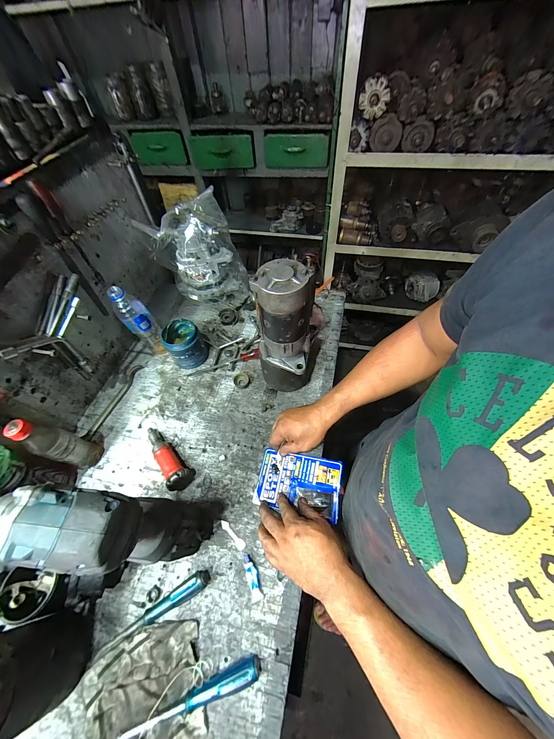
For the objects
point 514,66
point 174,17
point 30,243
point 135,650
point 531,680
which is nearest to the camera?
point 531,680

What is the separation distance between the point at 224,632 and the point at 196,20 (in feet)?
6.174

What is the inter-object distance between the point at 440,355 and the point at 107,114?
182.3cm

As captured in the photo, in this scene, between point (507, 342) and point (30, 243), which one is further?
point (30, 243)

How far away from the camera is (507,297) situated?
0.668ft

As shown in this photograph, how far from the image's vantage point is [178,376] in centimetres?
68.1

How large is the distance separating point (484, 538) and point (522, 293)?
190 mm

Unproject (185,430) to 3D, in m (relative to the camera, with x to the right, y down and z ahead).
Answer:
(-0.212, 0.143, 0.596)

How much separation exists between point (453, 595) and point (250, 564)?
34.1 cm

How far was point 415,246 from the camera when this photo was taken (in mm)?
1108

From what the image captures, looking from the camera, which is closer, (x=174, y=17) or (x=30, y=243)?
(x=30, y=243)

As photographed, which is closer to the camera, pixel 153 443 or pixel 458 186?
pixel 153 443

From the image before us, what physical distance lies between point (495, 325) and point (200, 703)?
60.1cm

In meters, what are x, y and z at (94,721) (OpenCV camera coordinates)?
(-0.259, 0.499, 0.363)

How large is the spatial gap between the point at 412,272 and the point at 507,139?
2.154 feet

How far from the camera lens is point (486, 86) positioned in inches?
27.44

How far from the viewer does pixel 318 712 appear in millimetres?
919

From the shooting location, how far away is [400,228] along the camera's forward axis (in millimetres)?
1078

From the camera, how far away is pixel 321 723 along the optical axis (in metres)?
0.904

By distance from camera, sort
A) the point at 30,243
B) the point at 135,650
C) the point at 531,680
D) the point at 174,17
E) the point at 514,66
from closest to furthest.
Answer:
the point at 531,680 < the point at 135,650 < the point at 30,243 < the point at 514,66 < the point at 174,17

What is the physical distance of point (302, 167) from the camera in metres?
1.166

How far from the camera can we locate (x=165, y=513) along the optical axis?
366 mm

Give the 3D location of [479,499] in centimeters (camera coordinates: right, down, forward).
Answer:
(16.1, 10.4, 20.4)
